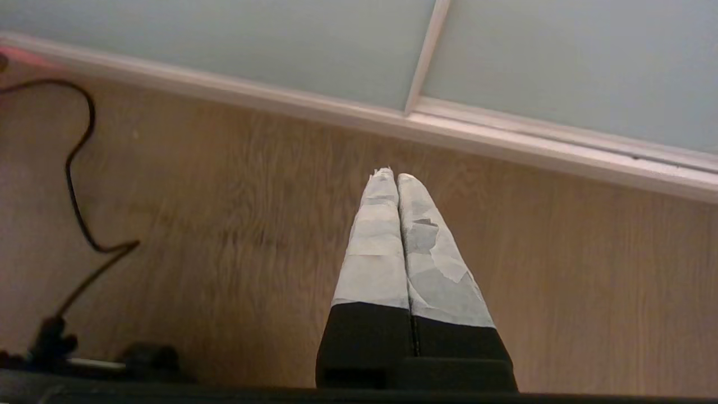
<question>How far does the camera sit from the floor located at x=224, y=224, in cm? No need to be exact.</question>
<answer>About 71 centimeters</answer>
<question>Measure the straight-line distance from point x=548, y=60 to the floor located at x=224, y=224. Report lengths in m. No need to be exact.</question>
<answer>About 0.63 meters</answer>
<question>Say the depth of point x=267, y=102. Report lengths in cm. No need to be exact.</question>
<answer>About 74 centimeters</answer>
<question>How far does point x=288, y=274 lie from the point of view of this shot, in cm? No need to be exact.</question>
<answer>About 69 centimeters</answer>
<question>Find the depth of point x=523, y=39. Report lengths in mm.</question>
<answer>About 496 millimeters</answer>
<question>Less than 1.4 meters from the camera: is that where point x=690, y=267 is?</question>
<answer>Yes</answer>
